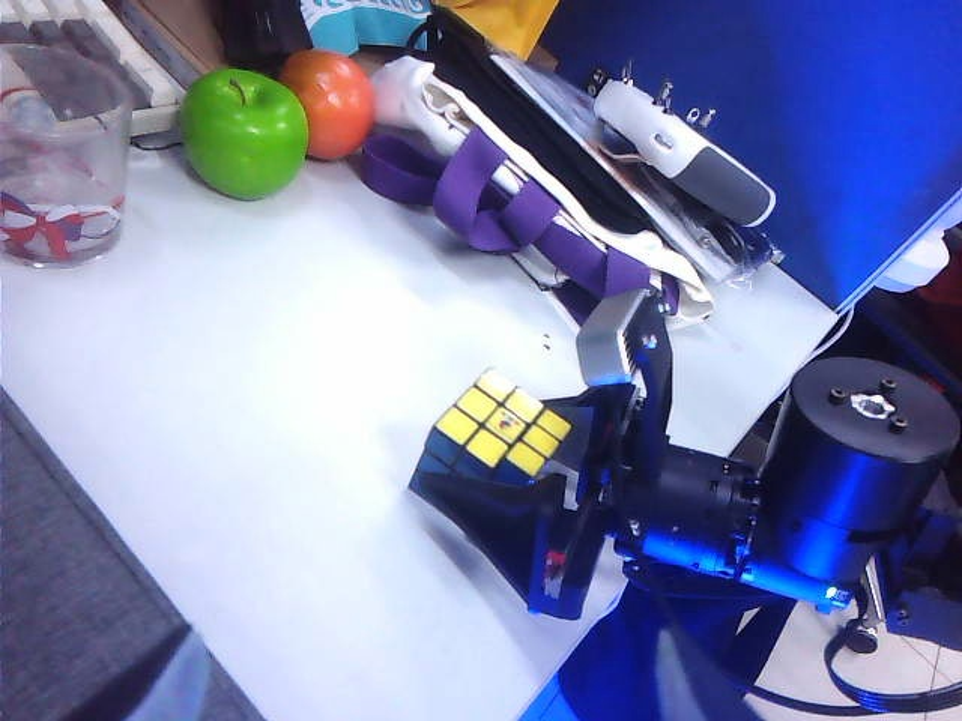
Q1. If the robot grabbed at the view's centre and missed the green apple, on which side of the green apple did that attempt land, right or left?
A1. Right

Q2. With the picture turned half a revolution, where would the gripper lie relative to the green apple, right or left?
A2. Left

